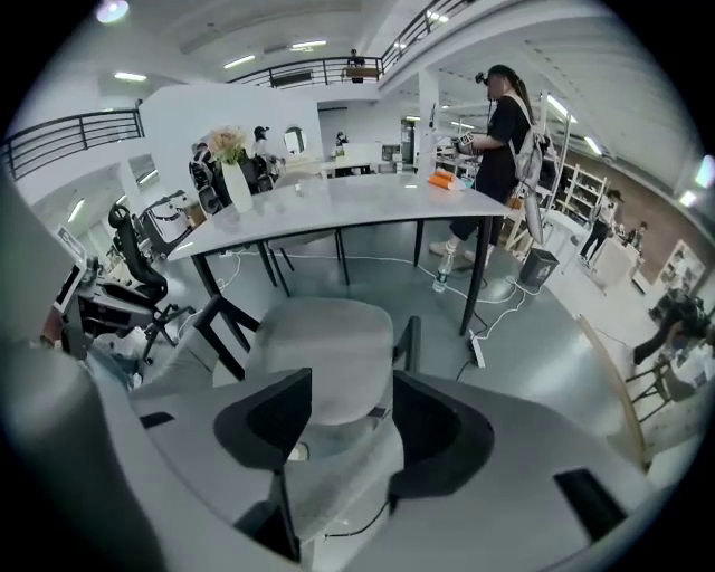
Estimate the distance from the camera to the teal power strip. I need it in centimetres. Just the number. teal power strip not visible
Where along the depth axis is the table at pixel (358,202), counting from the camera? I need it in centimetres. Just the number. 44.3
Give a pixel on the power strip, and its distance along the optical axis in centimetres. (477,351), 74.8 centimetres
Are the camera and pixel (437,301) separated by more than 54 centimetres? Answer yes or no. yes
